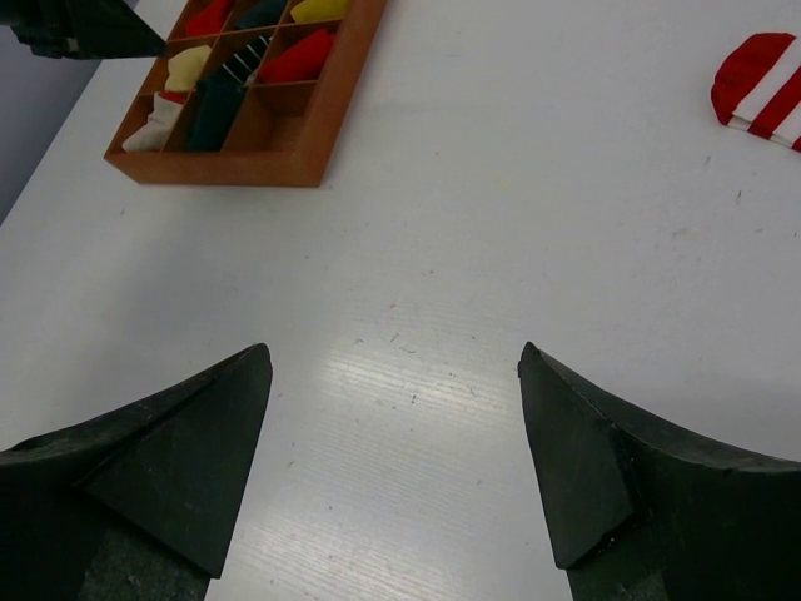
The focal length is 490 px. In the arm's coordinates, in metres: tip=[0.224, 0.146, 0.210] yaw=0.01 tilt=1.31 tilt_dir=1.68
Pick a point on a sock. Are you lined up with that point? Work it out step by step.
Sock: pixel (302, 63)
Going straight down, the gripper lands at: (513, 445)
Error right in the image ≈ -0.174 m
Error up in the image ≈ 0.373 m
Image right, in the arm's axes = (cos(yaw), sin(yaw)) = (cos(0.01), sin(0.01)) = (1.000, 0.010)
Image up, in the arm's axes = (-sin(yaw), cos(yaw)) = (-0.010, 1.000)
Move = error right × image right + error up × image up = -0.174 × (1.000, 0.010) + 0.373 × (-0.010, 1.000) = (-0.178, 0.371) m
Goal = tip + move = (0.224, 0.146) + (-0.178, 0.371) = (0.046, 0.517) m
Length of the move = √((-0.178)² + 0.371²) = 0.411 m
Lined up (within 0.02 m)? 0.411 ≥ 0.02, so no
